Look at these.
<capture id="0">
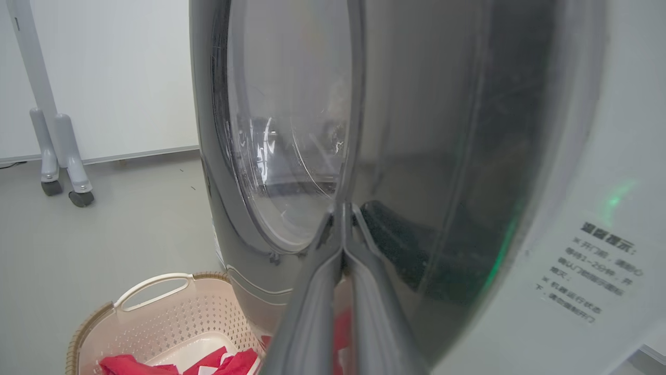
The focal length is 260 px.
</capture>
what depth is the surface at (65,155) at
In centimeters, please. 76.6cm
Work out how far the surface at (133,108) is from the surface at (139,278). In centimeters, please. 60.9cm
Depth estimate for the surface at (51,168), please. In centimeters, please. 75.1cm
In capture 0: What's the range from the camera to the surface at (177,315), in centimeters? 41.7cm
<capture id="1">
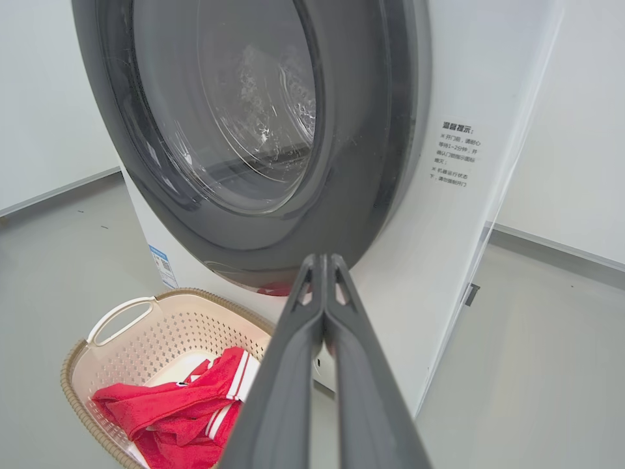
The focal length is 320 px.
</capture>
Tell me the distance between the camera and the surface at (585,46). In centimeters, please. 59.2cm
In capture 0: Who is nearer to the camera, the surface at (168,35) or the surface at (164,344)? The surface at (164,344)
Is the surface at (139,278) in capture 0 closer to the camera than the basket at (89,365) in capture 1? No
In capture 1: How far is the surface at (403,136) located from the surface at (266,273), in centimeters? 22.4cm
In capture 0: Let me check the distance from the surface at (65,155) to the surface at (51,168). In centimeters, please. 5.4cm
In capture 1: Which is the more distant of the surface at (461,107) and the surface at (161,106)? The surface at (161,106)
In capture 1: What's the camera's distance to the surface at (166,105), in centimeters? 44.9cm
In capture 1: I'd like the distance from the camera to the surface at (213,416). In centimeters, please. 41.0cm
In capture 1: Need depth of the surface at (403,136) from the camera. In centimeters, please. 22.8cm
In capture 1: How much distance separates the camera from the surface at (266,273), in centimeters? 37.9cm
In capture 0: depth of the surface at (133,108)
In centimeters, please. 83.8cm
